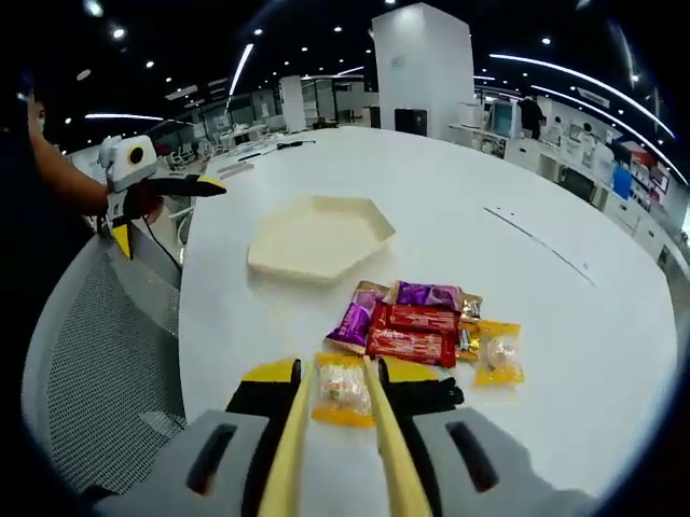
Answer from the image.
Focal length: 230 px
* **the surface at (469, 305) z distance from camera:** 21.5 cm
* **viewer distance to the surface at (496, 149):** 250.7 cm
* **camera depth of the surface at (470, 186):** 49.4 cm
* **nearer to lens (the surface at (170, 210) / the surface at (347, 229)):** the surface at (347, 229)
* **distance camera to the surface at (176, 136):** 438.9 cm
